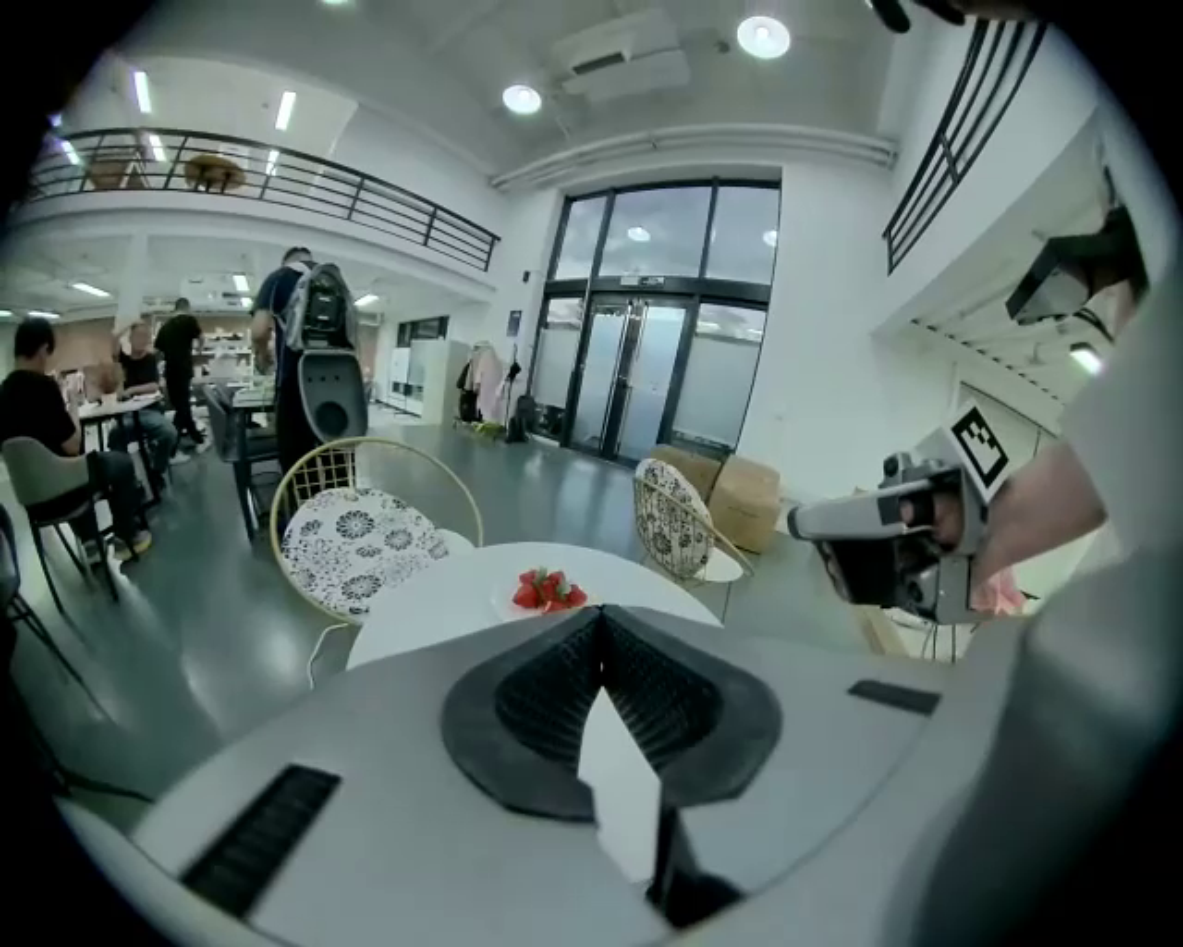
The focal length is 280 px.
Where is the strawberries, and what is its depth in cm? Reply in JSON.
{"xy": [549, 594], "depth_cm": 36.7}
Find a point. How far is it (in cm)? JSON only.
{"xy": [596, 620], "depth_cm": 9.8}
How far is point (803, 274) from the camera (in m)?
2.364
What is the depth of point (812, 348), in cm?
249.4
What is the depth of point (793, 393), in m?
2.676
